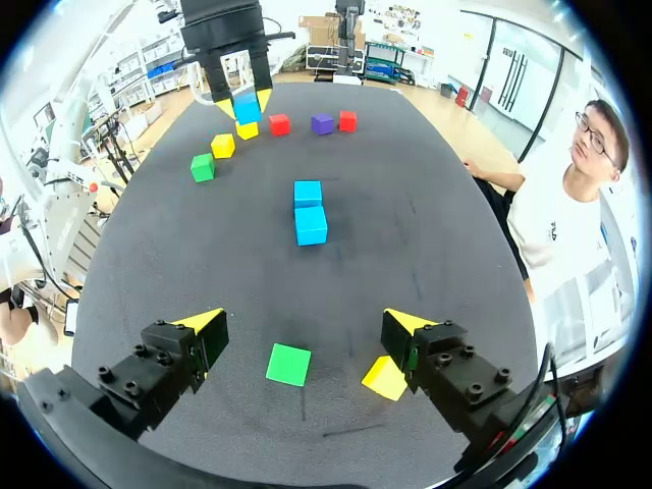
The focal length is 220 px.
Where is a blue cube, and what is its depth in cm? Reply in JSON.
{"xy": [311, 224], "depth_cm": 21.6}
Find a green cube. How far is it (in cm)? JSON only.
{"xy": [288, 362], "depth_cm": 14.3}
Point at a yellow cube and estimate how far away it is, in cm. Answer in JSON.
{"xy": [222, 145], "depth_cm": 30.4}
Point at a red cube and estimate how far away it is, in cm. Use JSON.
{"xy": [279, 122], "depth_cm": 34.2}
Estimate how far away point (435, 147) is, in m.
0.366
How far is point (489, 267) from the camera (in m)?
0.219
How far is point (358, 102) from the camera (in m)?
0.465
